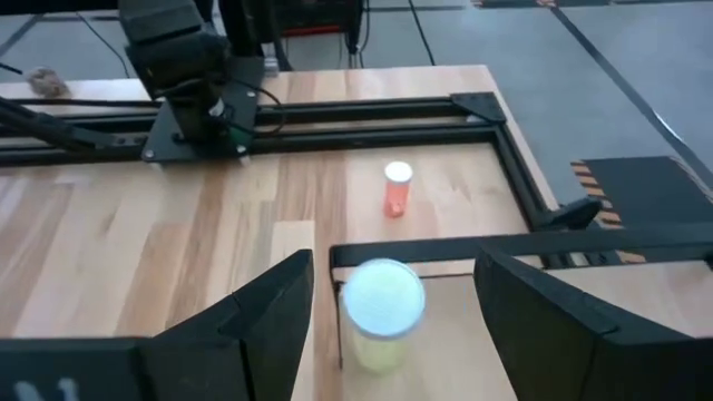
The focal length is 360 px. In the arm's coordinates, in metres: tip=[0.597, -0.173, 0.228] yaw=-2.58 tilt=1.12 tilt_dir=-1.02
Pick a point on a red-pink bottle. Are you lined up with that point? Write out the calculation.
Red-pink bottle: pixel (396, 191)
Spot straight below the gripper: below the image
Offset right in the image ~ 0.027 m
Offset up in the image ~ 0.192 m
Image right, in the arm's axes = (cos(yaw), sin(yaw)) = (cos(-2.58), sin(-2.58)) = (-0.846, -0.533)
Image up, in the arm's axes = (-sin(yaw), cos(yaw)) = (0.533, -0.846)
Move = offset right * image right + offset up * image up = 0.027 * (-0.846, -0.533) + 0.192 * (0.533, -0.846) = (0.079, -0.177) m
New position = tip + move = (0.597, -0.173) + (0.079, -0.177) = (0.676, -0.350) m
Length of the move = sqrt(0.079**2 + (-0.177)**2) = 0.194 m
Lined up (within 0.02 m)? 0.194 >= 0.02, so no
